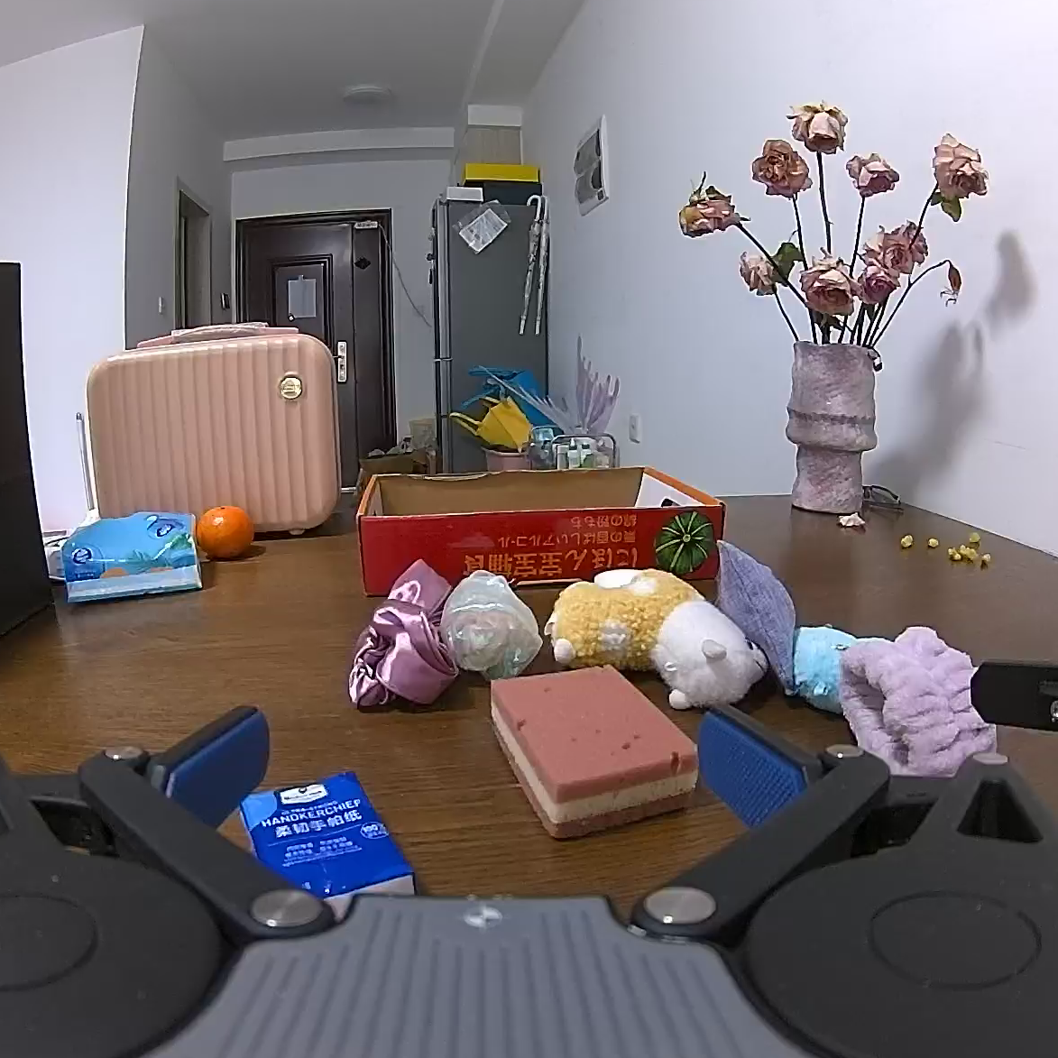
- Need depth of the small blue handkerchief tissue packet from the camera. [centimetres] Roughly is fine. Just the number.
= 24
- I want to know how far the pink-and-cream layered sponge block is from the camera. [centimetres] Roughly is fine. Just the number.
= 29
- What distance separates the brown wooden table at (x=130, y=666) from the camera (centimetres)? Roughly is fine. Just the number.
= 44
